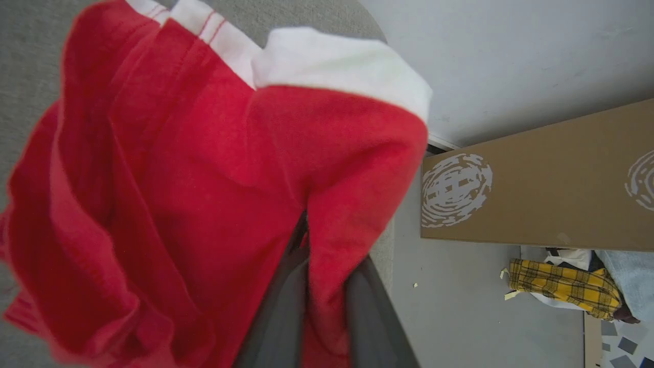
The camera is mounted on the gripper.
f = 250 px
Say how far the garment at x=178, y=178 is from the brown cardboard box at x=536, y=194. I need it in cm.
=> roughly 65.0cm
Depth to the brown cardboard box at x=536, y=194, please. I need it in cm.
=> roughly 52.6cm
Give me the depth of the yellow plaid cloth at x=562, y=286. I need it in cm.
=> roughly 89.8cm
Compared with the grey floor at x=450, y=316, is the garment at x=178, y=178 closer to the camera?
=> yes
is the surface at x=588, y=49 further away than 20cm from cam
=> yes
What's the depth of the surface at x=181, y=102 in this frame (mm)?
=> roughly 140mm
